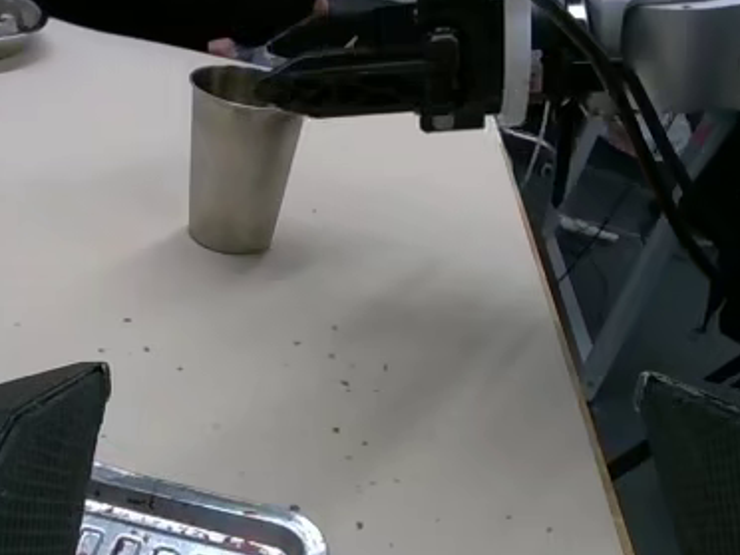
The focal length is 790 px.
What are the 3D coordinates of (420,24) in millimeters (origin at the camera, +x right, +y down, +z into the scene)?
(20, -105, 339)

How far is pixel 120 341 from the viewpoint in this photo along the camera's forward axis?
33.1cm

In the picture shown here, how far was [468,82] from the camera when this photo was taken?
0.341 metres

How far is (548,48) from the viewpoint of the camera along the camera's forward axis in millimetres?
340

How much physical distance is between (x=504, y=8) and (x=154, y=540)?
0.794ft

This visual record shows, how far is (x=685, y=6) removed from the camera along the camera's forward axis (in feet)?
1.053

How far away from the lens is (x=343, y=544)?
0.263 meters

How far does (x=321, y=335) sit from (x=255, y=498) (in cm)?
11.1

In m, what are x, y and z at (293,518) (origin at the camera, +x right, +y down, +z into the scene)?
(-0.026, 0.080, 0.255)

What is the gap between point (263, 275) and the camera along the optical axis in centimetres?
40.0

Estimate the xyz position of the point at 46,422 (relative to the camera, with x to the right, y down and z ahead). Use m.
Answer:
(-0.033, 0.015, 0.078)

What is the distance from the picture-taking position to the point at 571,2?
33.6 centimetres

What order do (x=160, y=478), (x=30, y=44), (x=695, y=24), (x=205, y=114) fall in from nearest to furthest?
1. (x=160, y=478)
2. (x=695, y=24)
3. (x=205, y=114)
4. (x=30, y=44)

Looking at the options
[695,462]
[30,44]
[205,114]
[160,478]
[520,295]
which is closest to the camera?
[695,462]

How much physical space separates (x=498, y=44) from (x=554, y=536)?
0.644 ft

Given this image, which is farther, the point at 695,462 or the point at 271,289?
the point at 271,289

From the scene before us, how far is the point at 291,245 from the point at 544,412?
0.163 meters

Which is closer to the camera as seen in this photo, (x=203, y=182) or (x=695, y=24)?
(x=695, y=24)

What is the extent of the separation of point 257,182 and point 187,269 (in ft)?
0.185

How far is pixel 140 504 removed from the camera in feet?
0.812

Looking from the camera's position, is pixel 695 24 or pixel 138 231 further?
pixel 138 231

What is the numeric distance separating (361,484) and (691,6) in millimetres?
223

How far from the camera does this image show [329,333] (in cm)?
36.9
